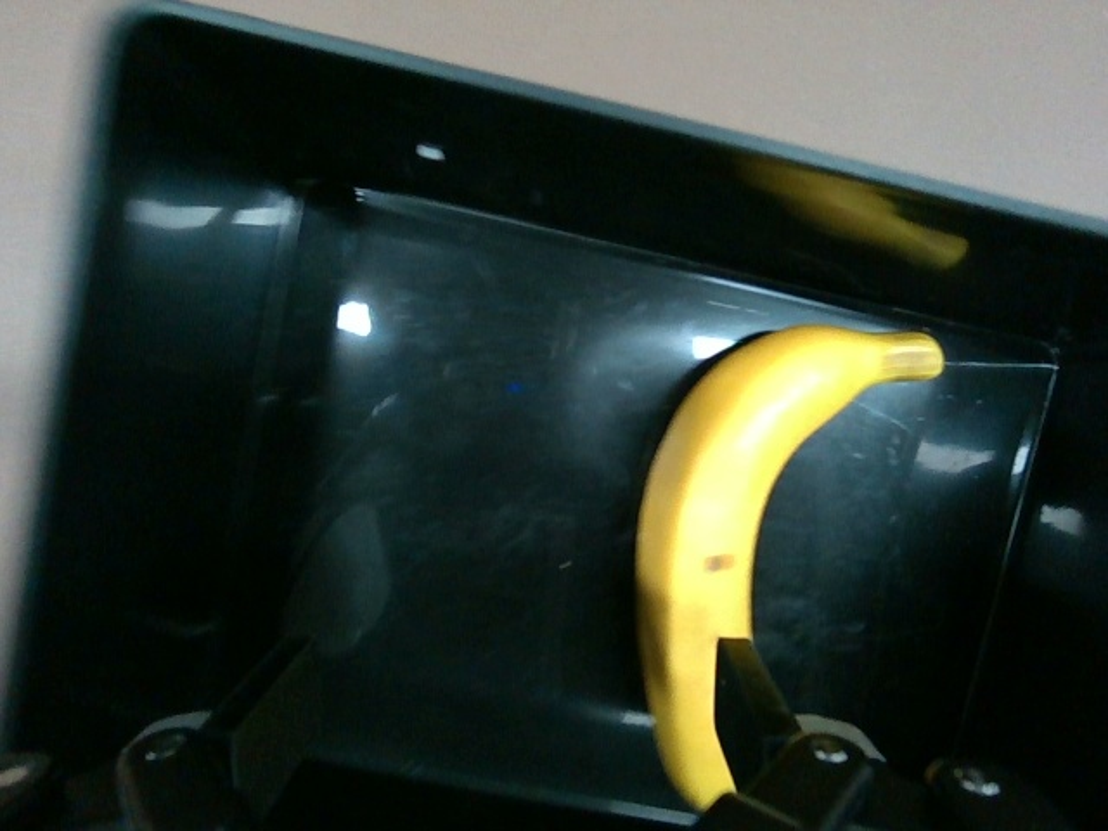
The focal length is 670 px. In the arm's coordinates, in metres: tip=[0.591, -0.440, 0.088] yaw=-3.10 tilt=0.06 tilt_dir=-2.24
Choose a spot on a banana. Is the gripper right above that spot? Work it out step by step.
Banana: at (771, 393)
Where the gripper would land: (523, 575)
Offset right in the image: about 0.084 m
Offset up in the image: about 0.068 m
Image right, in the arm's axes = (cos(yaw), sin(yaw)) = (cos(-3.10), sin(-3.10)) = (-0.999, -0.042)
Image up, in the arm's axes = (-sin(yaw), cos(yaw)) = (0.042, -0.999)
Move = offset right * image right + offset up * image up = 0.084 * (-0.999, -0.042) + 0.068 * (0.042, -0.999) = (-0.081, -0.071) m
Goal = tip + move = (0.591, -0.440) + (-0.081, -0.071) = (0.510, -0.511) m
Distance to move = sqrt((-0.081)^2 + (-0.071)^2) = 0.108 m
Lined up (within 0.02 m)? 0.108 >= 0.02, so no
